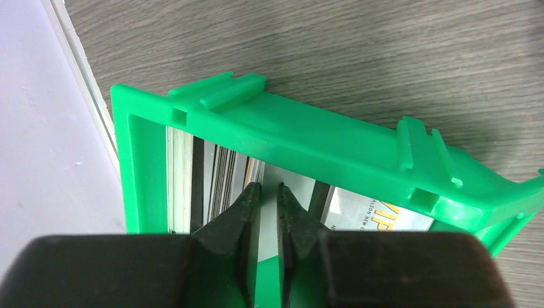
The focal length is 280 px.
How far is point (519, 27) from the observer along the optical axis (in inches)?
4.64

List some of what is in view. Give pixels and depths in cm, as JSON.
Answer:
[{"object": "credit cards", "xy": [214, 176], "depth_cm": 16.0}]

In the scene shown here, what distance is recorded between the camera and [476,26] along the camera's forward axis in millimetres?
123

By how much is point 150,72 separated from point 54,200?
181mm

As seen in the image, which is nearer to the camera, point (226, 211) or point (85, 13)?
point (226, 211)

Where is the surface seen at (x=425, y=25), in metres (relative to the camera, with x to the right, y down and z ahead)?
(0.073, -0.062, 0.130)

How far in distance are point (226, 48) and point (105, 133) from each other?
0.19 metres

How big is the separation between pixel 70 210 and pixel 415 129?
1.076 feet

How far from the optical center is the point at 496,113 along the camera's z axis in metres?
0.13

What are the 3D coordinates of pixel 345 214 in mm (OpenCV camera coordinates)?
(44, 35, 164)

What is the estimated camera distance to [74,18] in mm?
207

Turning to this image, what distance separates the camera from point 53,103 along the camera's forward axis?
0.27 meters

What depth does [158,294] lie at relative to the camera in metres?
0.03

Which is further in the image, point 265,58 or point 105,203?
point 105,203

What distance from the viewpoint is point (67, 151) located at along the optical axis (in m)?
0.29

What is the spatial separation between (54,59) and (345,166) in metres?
0.31

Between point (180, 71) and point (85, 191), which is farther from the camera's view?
point (85, 191)

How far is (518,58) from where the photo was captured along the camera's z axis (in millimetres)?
122
